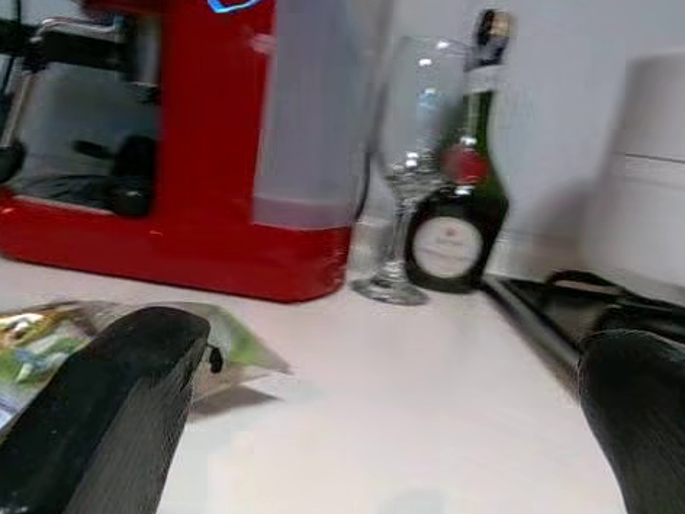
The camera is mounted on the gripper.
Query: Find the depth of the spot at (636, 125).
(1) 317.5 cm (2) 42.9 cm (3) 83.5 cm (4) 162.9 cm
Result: 2
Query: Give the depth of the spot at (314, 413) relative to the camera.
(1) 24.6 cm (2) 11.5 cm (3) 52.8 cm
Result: 1
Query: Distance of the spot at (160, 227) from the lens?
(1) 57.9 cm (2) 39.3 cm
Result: 2
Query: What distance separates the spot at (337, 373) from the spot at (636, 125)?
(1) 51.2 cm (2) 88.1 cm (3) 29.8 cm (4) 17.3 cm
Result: 3
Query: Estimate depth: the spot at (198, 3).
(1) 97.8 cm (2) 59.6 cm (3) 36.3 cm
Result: 3
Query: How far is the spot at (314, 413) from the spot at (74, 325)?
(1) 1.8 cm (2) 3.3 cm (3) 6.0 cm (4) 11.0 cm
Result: 4
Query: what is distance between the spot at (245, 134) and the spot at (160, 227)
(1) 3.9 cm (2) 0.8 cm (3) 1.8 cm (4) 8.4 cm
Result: 4
